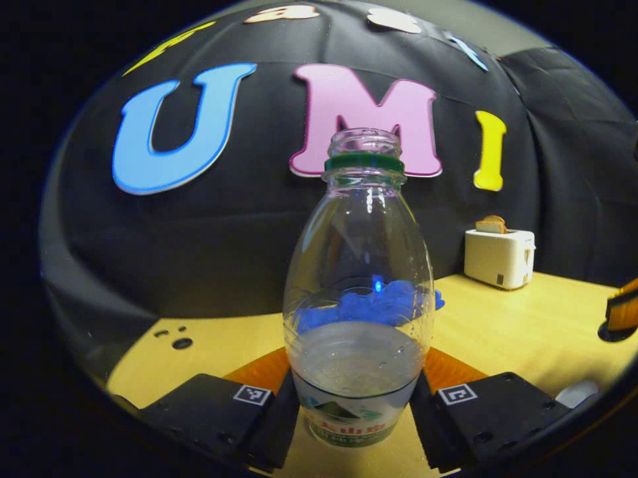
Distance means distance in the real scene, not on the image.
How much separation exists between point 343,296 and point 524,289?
0.475m

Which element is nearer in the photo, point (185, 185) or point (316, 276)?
point (316, 276)

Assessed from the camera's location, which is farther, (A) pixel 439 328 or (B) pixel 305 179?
(B) pixel 305 179

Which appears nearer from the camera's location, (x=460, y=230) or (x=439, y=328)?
(x=439, y=328)

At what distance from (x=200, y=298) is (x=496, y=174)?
78.8cm

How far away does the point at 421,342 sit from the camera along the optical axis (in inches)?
2.93

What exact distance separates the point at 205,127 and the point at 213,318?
0.404 meters

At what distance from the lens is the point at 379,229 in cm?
8.0

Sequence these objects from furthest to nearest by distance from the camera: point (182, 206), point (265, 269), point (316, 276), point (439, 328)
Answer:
point (265, 269), point (182, 206), point (439, 328), point (316, 276)

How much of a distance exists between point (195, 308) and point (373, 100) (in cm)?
58.3

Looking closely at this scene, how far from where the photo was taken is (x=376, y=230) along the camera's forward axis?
8.0 centimetres

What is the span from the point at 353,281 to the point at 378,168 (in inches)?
2.10

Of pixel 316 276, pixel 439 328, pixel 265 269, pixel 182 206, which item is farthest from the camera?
pixel 265 269

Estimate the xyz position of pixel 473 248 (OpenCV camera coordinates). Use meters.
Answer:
(0.360, 0.025, 0.403)

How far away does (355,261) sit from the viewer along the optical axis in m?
0.078

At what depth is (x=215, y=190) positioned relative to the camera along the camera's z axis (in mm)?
314

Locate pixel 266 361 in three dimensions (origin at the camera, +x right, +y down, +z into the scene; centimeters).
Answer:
(-3.3, 7.8, 9.9)

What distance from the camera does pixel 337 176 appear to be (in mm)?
86

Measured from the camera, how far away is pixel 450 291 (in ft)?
1.219

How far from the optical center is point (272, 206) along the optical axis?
344mm

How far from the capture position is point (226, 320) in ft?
1.219

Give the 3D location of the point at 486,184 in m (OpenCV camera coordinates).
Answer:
(0.425, -0.167, 0.405)

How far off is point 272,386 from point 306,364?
0.024 meters
